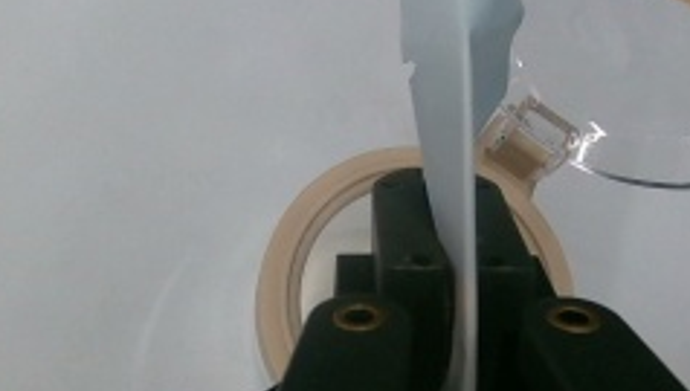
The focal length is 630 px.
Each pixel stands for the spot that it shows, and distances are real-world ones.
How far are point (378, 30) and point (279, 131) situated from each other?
2.67 inches

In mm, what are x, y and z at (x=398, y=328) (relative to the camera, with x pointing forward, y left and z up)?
(76, -7, -16)

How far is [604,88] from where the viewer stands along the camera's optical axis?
0.988 ft

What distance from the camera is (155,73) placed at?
26.5 centimetres

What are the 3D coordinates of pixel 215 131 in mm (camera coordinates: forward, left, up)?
(261, 52, 26)

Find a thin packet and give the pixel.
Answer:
(456,65)

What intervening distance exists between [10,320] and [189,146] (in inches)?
3.57

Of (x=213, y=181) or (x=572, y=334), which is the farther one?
(x=213, y=181)

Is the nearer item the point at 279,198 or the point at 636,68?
the point at 279,198

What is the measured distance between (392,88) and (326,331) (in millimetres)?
215

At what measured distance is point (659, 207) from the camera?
28.7 centimetres

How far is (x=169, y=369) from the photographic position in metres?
0.230

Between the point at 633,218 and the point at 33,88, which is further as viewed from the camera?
the point at 633,218

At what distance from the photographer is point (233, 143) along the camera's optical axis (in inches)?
10.27

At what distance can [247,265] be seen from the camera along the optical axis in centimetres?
24.6

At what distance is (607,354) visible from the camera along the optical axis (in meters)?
0.069

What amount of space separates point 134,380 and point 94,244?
0.053 metres

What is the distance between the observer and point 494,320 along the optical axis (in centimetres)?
8.7

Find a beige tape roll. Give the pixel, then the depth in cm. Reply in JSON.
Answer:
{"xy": [297, 250], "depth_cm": 15.6}
